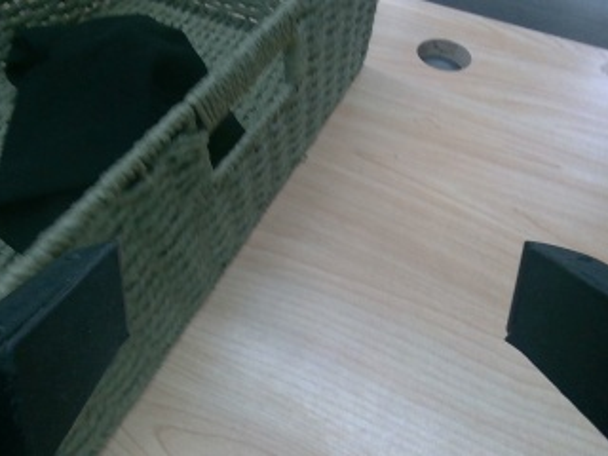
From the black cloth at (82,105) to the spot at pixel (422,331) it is 0.23 metres.
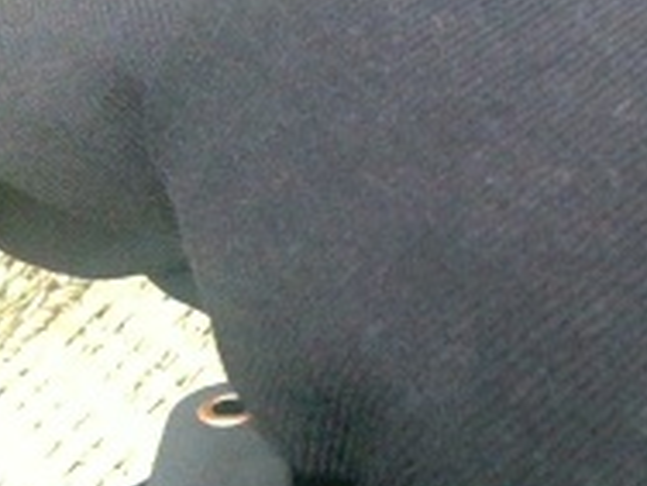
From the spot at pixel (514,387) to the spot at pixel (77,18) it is 0.06 metres.
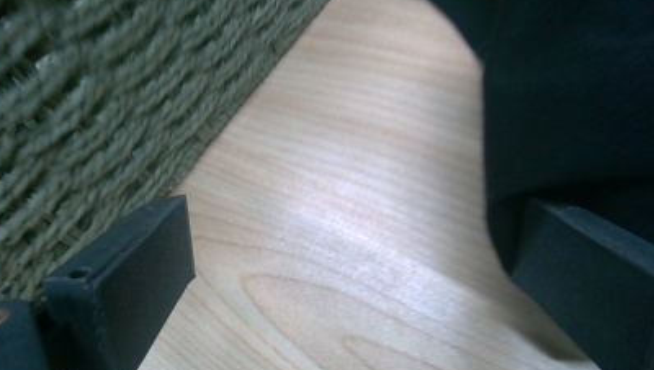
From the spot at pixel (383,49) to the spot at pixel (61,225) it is 0.14 metres.
